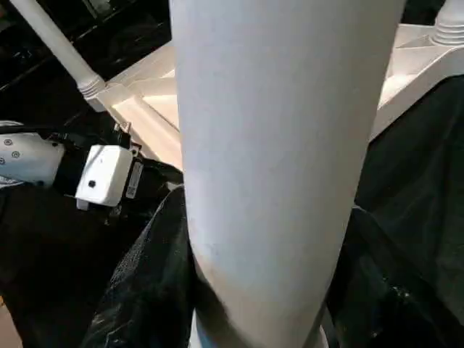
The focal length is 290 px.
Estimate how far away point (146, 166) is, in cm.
28.3
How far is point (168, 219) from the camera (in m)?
0.073
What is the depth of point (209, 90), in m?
0.049
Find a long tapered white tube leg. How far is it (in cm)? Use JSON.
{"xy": [76, 61], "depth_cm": 57.9}
